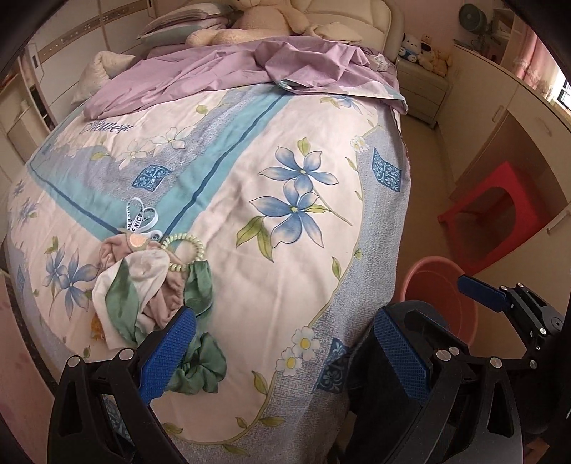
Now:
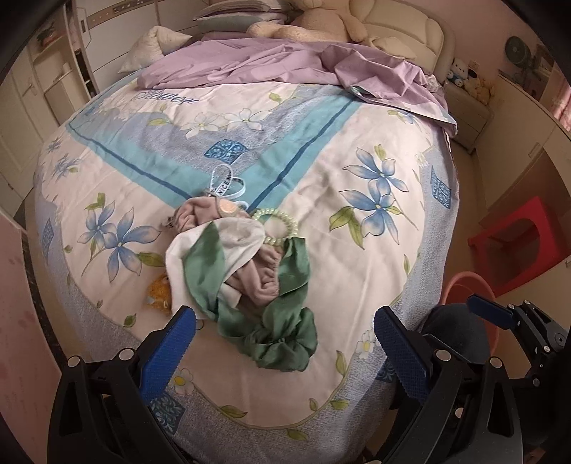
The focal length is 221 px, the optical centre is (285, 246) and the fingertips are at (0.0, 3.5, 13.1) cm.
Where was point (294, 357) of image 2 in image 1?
[189, 383]
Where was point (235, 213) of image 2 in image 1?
[144, 246]
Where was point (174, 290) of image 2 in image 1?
[103, 324]
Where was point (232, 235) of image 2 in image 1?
[138, 269]
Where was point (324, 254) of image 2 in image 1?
[230, 273]
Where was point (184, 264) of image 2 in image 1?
[106, 300]
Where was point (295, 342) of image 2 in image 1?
[200, 366]
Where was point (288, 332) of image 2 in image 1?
[189, 358]
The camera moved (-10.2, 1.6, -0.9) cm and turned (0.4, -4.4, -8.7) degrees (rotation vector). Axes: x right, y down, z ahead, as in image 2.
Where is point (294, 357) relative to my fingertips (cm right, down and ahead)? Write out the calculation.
Match in image 1: (189, 383)
Lens distortion: too large to triangulate
Estimated depth ≈ 17.7 cm
Right of the camera ≈ 0.8 cm
Down from the camera ≈ 9.8 cm
Offset = (right, down, depth) - fingertips = (0.8, 9.8, 17.7) - (0.0, 3.5, 13.1) = (0.8, 6.3, 4.6) cm
Between the fingers? no
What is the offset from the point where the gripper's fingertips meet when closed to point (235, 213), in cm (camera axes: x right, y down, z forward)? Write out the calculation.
Match in image 1: (144, 246)
Lens distortion: too large to triangulate
Estimated depth ≈ 27.3 cm
Right of the camera ≈ -6.4 cm
Down from the camera ≈ -4.1 cm
Offset = (right, down, depth) - fingertips = (-6.4, -4.1, 27.3) - (0.0, 3.5, 13.1) = (-6.4, -7.6, 14.2) cm
Between the fingers? no
